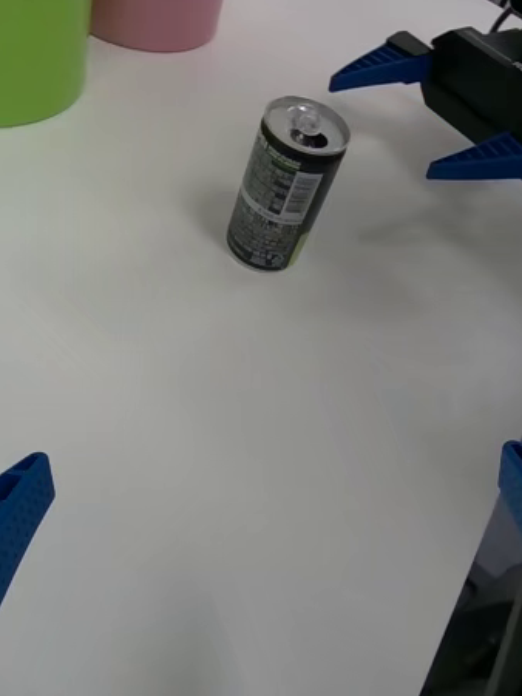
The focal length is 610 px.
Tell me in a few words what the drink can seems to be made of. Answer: Thin metal, likely aluminum
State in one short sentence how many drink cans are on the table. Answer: There is one drink can.
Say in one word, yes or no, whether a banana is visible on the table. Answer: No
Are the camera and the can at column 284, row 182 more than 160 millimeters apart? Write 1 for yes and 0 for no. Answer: 1
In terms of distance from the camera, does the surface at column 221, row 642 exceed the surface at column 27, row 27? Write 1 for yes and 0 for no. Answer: 0
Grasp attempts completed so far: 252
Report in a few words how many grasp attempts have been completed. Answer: 252 grasp attempts
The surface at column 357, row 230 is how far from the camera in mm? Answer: Estimated at 450 millimeters.
